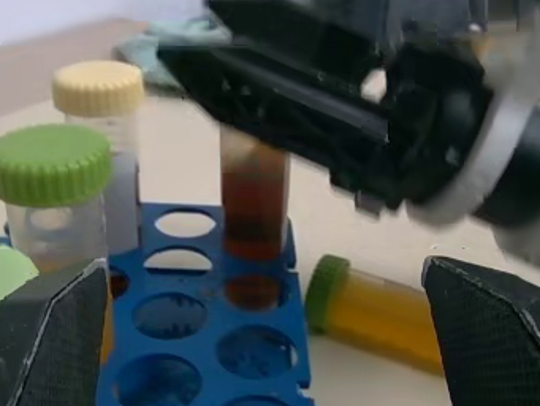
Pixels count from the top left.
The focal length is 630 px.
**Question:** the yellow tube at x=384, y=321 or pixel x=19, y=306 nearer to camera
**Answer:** pixel x=19, y=306

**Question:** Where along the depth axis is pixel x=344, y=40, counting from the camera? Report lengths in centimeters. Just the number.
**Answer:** 24.9

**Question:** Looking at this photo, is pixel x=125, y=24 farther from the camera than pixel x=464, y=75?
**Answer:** yes

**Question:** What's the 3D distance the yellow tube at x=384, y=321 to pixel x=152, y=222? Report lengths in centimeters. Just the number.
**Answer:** 11.1

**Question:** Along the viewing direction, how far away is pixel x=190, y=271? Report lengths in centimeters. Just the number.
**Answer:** 25.1

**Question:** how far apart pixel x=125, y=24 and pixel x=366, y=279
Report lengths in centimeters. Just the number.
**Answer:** 61.3

